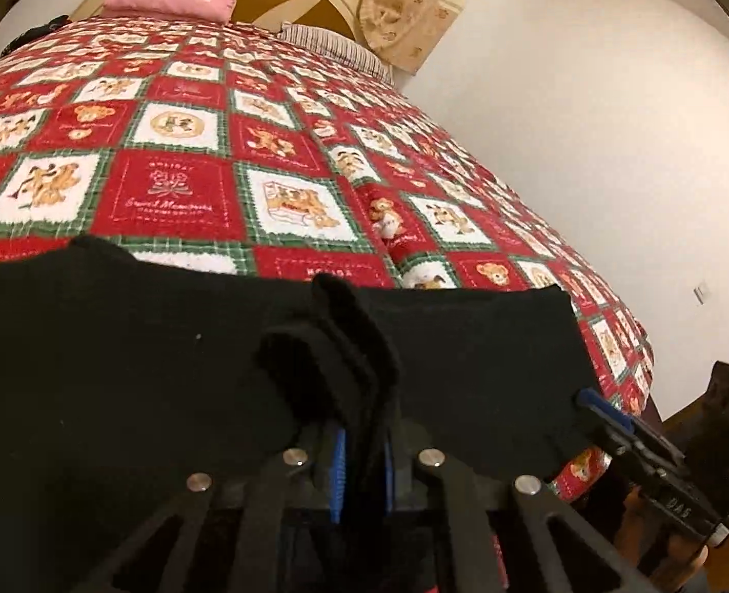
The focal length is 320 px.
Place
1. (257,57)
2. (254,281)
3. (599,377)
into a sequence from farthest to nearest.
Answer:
1. (257,57)
2. (599,377)
3. (254,281)

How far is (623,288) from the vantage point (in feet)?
3.692

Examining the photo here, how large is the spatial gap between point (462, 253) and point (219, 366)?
22.5cm

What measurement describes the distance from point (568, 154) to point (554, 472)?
1688mm

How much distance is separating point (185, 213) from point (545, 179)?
1.710m

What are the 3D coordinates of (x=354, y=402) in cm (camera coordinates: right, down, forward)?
(-0.3, 3.5, 10.0)

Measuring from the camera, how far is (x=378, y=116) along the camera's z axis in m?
0.575

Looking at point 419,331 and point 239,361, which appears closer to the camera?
point 239,361

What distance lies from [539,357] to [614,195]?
152.9cm

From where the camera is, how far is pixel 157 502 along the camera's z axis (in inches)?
2.47

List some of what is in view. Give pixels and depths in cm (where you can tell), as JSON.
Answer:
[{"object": "striped pillow", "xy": [334, 43]}, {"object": "white wall", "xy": [605, 146], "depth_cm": 111.0}]

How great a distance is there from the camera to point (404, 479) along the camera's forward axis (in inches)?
2.66

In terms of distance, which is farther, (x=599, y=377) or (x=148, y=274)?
(x=599, y=377)

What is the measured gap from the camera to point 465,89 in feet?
5.441

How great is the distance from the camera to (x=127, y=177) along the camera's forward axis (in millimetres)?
143

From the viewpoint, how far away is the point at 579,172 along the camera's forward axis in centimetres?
123.5

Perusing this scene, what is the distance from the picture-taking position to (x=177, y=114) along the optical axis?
0.688 ft

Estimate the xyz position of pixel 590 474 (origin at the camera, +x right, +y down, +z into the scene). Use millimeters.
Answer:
(197, 149, 185)
